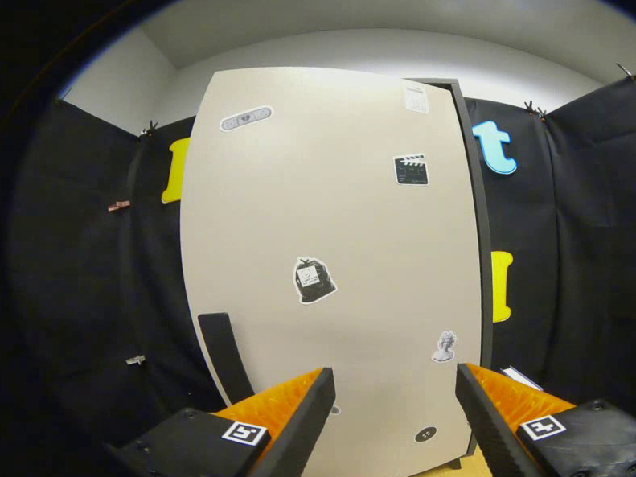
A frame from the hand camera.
What's the distance between the surface at [499, 323] and the surface at [515, 313]? Give it in m. -> 0.082m
Looking at this photo, what's the depth of the surface at [499, 323]? Give it in m. -> 0.740m
what depth is the surface at [570, 301] at
Give it in m. -> 0.625m
How far are the surface at [570, 301] and the surface at [513, 263] from each other? Give it in m. -> 0.321m
Please estimate how far the surface at [535, 274] lies from the surface at [564, 307]. Give it in m. -> 0.220m
Camera-to-surface at [515, 313] range? Give it in m. -> 0.732m
